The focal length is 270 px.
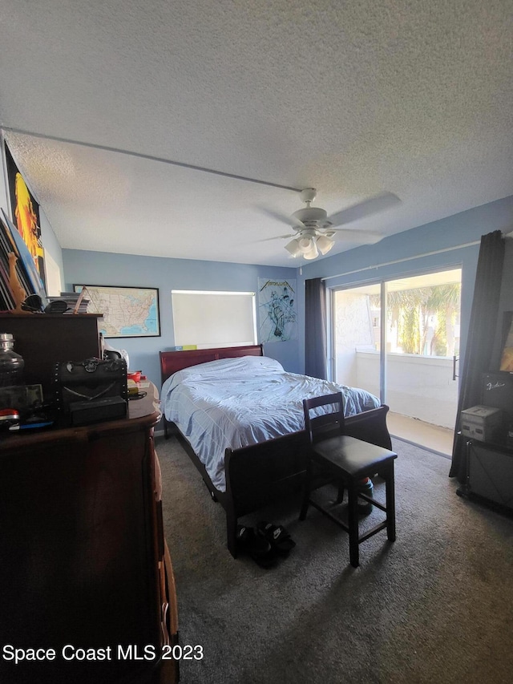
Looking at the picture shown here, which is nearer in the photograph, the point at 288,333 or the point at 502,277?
the point at 502,277

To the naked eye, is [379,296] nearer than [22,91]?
No

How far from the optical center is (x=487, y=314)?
7.70 ft

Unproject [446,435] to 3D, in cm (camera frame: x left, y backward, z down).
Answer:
(-244, -344, 119)

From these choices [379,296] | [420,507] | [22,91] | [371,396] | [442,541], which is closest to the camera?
[22,91]

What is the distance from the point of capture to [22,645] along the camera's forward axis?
0.75 meters

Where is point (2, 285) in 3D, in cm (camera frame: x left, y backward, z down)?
(96, -101, -21)

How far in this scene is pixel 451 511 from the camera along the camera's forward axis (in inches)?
81.8

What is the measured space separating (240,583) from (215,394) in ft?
5.15

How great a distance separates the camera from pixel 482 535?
1.83 meters

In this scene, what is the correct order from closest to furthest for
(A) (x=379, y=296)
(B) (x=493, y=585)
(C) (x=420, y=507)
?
(B) (x=493, y=585)
(C) (x=420, y=507)
(A) (x=379, y=296)

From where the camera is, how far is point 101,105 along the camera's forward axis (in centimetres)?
123

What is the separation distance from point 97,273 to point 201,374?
1.82 meters

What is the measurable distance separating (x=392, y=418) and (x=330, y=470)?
111 inches

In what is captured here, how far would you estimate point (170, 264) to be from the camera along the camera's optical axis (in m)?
3.80

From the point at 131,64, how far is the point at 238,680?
2533mm

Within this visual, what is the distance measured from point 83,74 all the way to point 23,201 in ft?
3.19

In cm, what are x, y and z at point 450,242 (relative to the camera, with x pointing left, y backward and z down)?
(-195, -271, -100)

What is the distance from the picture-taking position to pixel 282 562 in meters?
1.68

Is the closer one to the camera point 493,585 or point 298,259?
point 493,585

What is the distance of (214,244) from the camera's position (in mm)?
3287

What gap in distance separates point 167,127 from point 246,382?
256 centimetres

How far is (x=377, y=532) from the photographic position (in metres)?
1.82
